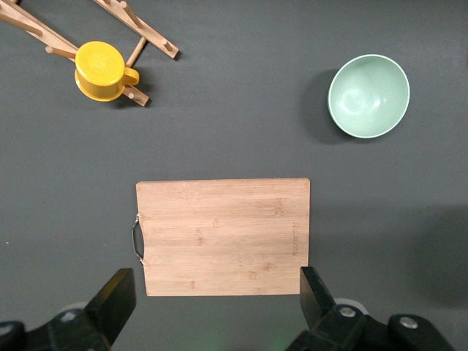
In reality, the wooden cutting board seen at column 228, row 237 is 32.4 cm wide.
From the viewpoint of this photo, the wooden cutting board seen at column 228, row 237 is 55.6 cm away.
